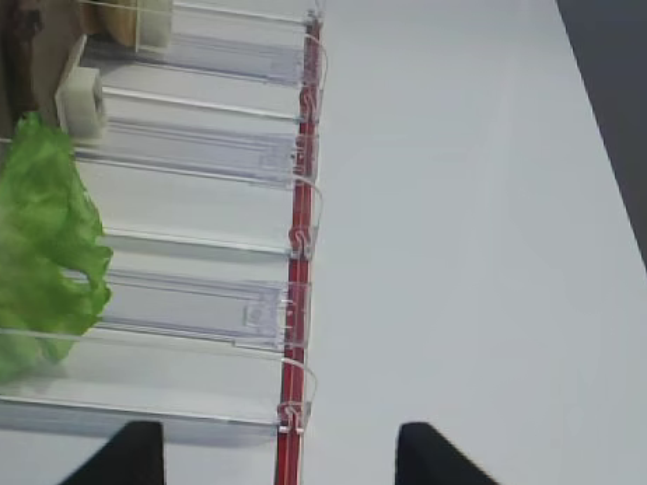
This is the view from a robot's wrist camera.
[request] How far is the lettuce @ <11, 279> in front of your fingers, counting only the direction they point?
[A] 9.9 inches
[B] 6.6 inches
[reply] [B] 6.6 inches
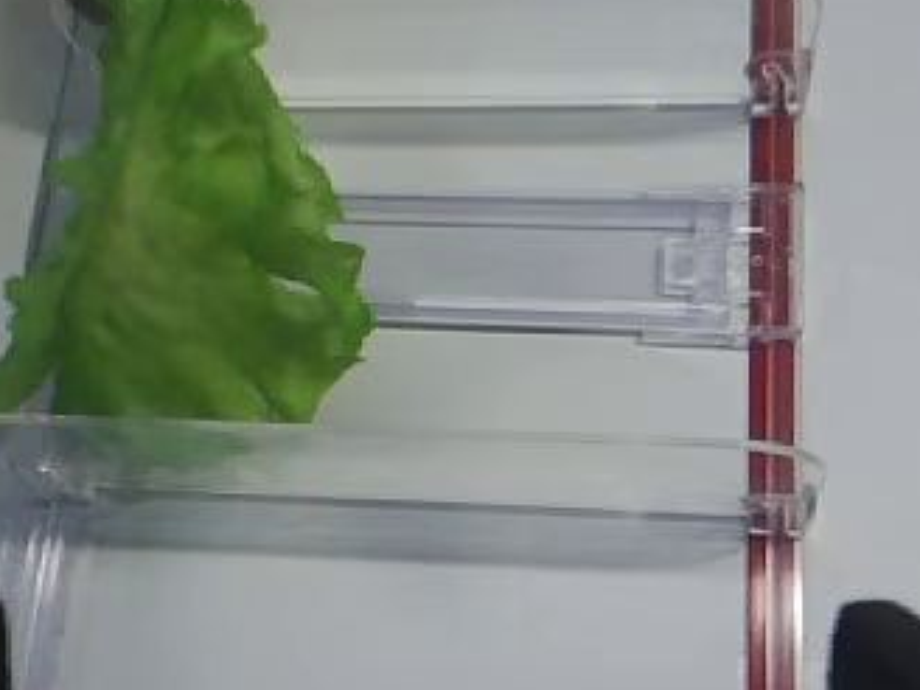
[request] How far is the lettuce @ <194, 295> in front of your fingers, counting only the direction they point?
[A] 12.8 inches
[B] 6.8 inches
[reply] [B] 6.8 inches
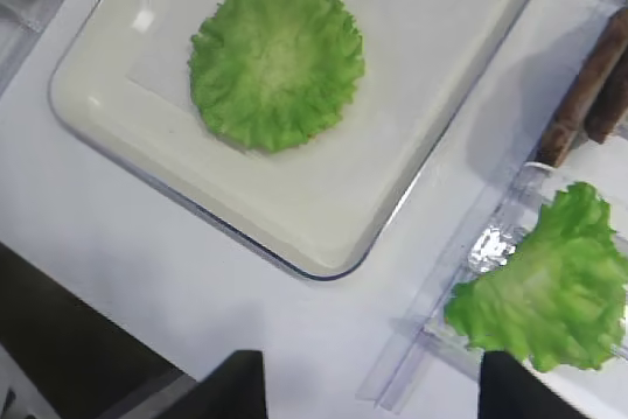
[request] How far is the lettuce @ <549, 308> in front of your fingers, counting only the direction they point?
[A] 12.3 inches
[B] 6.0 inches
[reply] [B] 6.0 inches
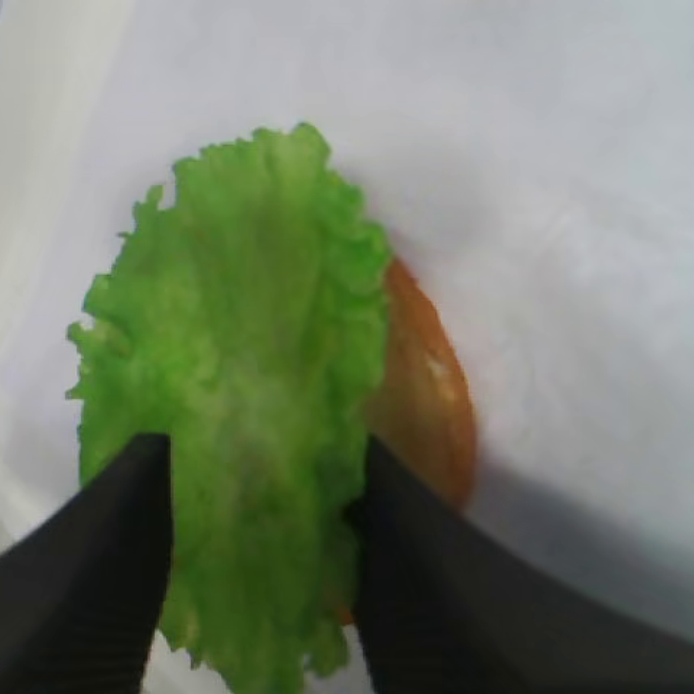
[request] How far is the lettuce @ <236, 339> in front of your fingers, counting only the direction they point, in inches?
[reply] 0.6 inches
